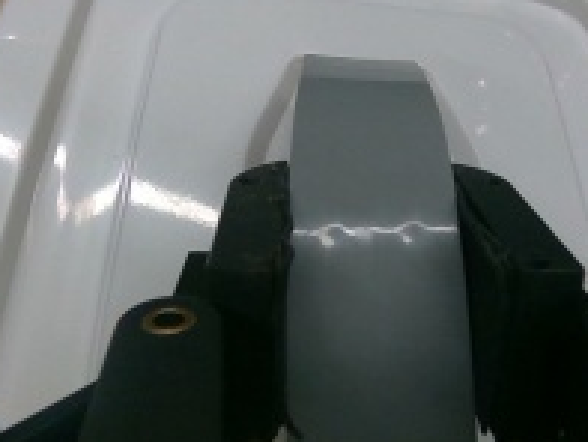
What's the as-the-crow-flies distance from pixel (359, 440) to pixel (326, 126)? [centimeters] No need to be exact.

approx. 5 cm

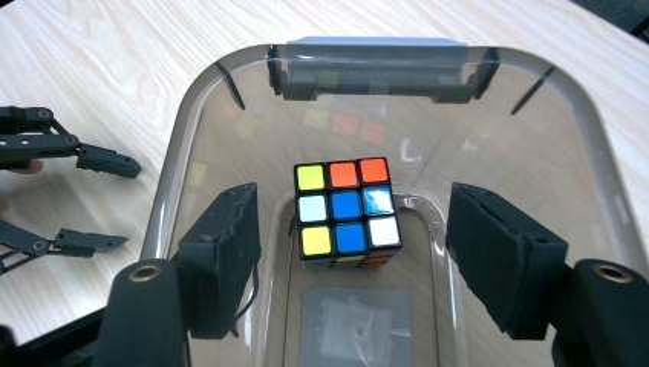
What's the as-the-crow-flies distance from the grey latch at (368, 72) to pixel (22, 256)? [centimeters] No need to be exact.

approx. 24 cm

